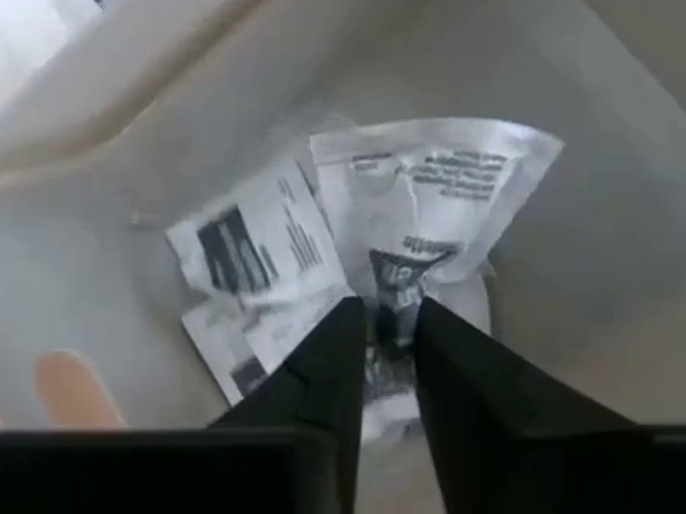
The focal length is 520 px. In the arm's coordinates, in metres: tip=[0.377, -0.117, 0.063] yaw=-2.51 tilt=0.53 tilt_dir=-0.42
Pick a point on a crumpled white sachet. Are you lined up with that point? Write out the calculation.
Crumpled white sachet: at (422, 194)
Going straight down, the gripper lands at: (397, 313)
Gap right in the picture ≈ 0.006 m
Gap up in the picture ≈ 0.025 m
Picture right, in the arm's axes = (cos(yaw), sin(yaw)) = (cos(-2.51), sin(-2.51)) = (-0.807, -0.590)
Picture up, in the arm's axes = (-sin(yaw), cos(yaw)) = (0.590, -0.807)
Move = gap right × picture right + gap up × picture up = 0.006 × (-0.807, -0.590) + 0.025 × (0.590, -0.807) = (0.010, -0.024) m
Target = tip + move = (0.377, -0.117) + (0.010, -0.024) = (0.387, -0.141) m
Distance to move = √(0.010² + (-0.024)²) = 0.026 m
Lined up (within 0.02 m)? 0.026 ≥ 0.02, so no
